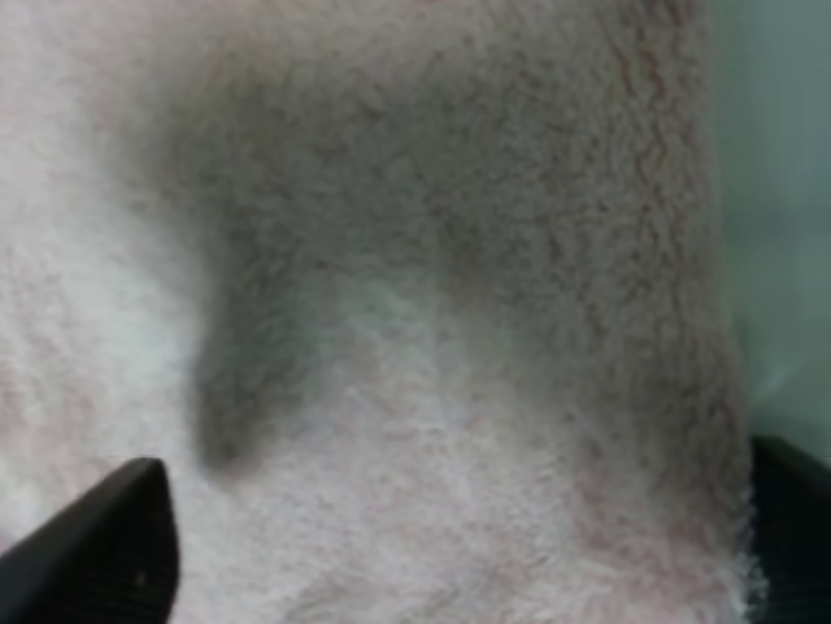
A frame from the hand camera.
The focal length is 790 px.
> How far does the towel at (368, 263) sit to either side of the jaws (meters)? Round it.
Left by 0.01 m.
